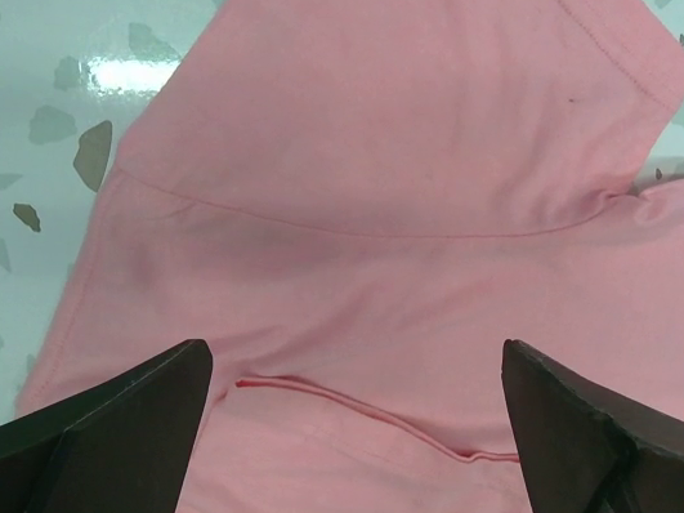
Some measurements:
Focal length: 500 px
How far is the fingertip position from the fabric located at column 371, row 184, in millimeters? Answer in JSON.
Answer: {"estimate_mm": 86}
